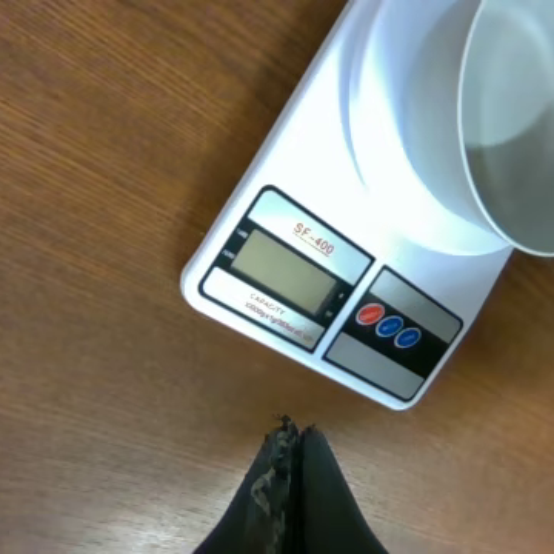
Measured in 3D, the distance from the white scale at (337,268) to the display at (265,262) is 36 millimeters.
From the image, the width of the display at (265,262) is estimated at 19 millimeters.
